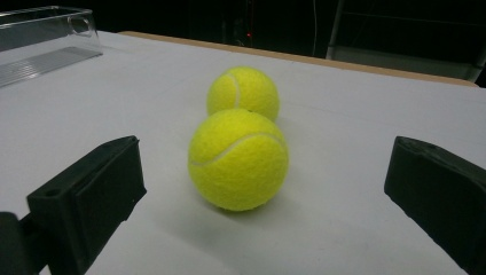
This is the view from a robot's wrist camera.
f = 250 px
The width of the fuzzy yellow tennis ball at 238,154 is 5.9 cm.
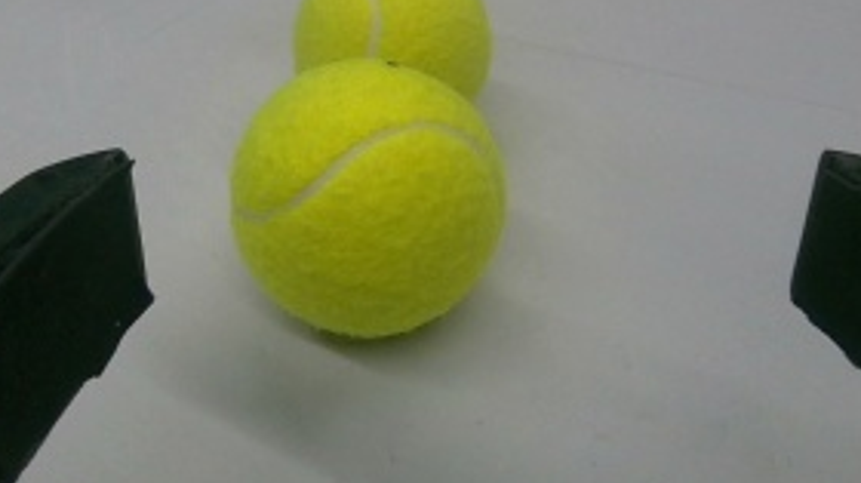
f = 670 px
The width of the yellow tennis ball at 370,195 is 5.9 cm.
